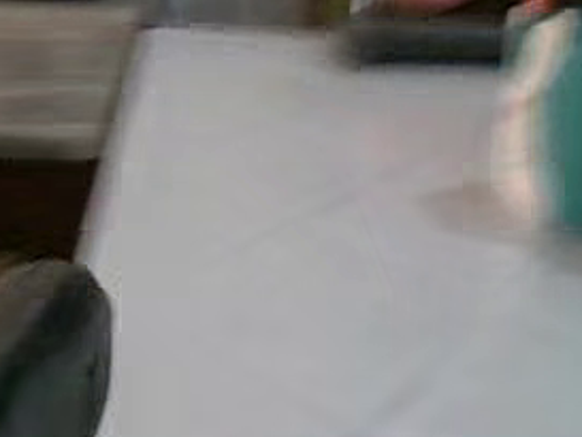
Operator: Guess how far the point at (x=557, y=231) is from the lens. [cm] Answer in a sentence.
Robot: The point at (x=557, y=231) is at a depth of 41.8 cm.
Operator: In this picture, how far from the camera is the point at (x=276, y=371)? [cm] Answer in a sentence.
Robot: Relative to the camera, the point at (x=276, y=371) sits at a depth of 29.2 cm.
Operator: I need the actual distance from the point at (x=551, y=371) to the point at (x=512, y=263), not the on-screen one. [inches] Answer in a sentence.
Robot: A straight line from the point at (x=551, y=371) to the point at (x=512, y=263) would be 3.5 in long.
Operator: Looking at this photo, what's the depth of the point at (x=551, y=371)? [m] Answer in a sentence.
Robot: The point at (x=551, y=371) sits 0.301 m from the camera.
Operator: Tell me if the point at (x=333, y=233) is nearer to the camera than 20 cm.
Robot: no
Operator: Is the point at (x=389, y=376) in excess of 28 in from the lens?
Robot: no
